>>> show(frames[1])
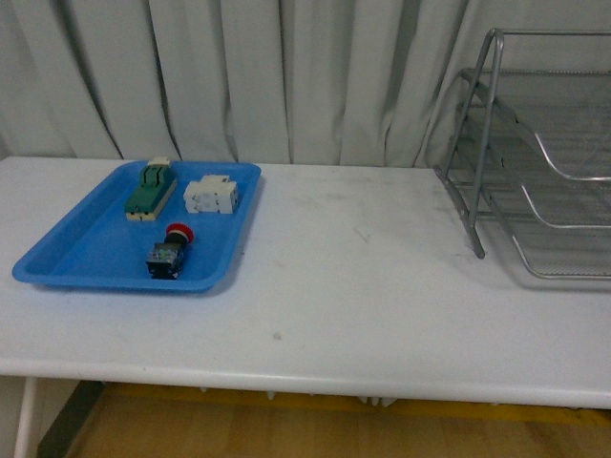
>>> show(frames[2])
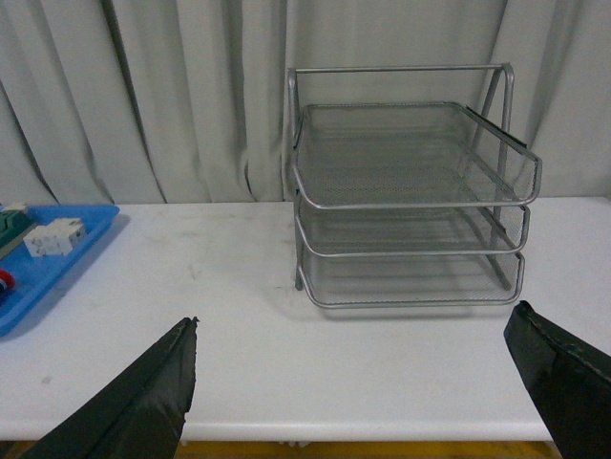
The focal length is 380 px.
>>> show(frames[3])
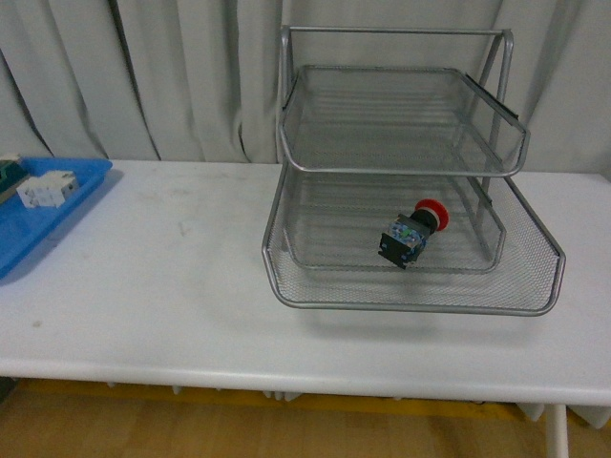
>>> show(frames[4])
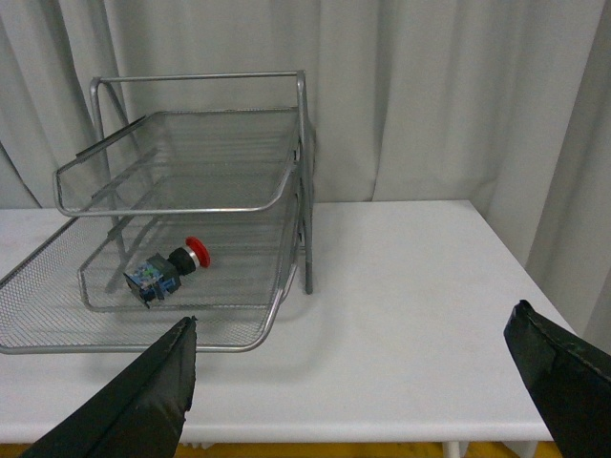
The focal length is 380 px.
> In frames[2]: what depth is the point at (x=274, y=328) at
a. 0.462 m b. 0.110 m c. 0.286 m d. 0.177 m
a. 0.462 m
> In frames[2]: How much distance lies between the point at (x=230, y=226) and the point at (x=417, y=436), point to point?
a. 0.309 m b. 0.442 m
b. 0.442 m
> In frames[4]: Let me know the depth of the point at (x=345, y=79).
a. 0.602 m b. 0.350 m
a. 0.602 m
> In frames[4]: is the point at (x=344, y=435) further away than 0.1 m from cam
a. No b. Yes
b. Yes
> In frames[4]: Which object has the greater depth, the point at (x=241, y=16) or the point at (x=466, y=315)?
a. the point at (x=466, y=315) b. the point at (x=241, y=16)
b. the point at (x=241, y=16)
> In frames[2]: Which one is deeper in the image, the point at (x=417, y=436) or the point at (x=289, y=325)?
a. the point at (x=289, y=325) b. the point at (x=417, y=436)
a. the point at (x=289, y=325)
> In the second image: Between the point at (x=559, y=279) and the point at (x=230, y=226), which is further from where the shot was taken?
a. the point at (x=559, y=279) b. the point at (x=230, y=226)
b. the point at (x=230, y=226)
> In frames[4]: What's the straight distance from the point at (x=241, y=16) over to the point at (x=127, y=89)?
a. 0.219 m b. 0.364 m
a. 0.219 m
